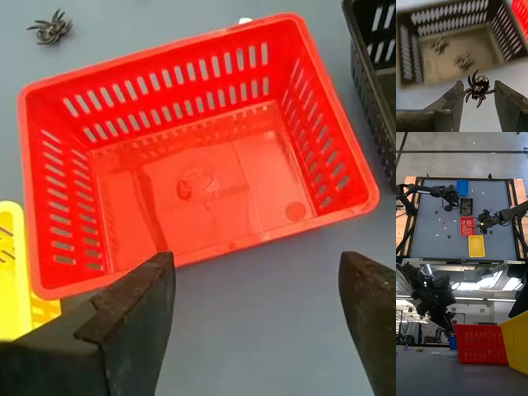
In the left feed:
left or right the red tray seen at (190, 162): left
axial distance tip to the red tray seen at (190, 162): 0.129m
